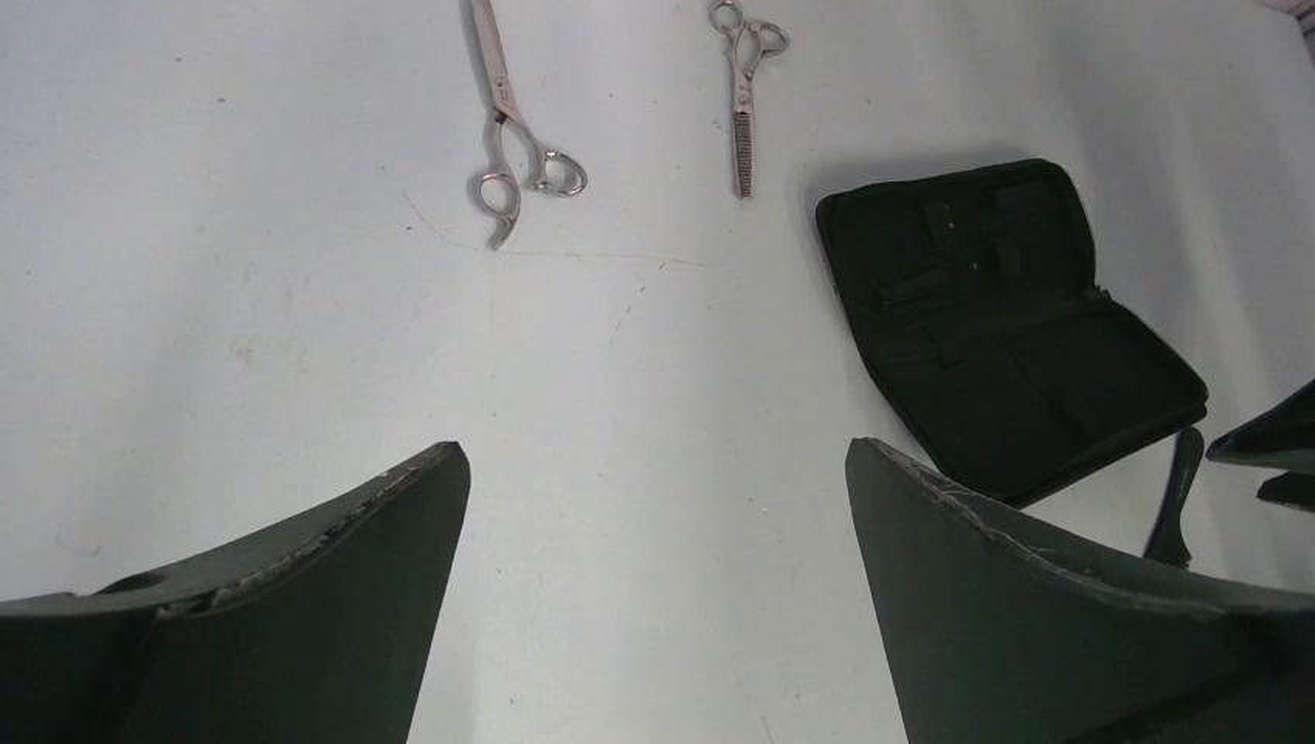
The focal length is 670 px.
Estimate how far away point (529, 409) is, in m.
0.32
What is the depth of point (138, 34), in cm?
31.4
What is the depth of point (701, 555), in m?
0.33
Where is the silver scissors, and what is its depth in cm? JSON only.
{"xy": [568, 186], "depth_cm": 36.6}
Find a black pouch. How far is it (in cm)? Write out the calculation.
Pixel: (1033, 383)
Edges: (907, 181), (1096, 469)
Size in pixels = sqrt((1096 - 907)^2 + (469 - 181)^2) = 344 px
Physical size: about 20.5 cm
Distance = focal length * physical size / size in pixels = 670 * 20.5 / 344 = 39.9 cm
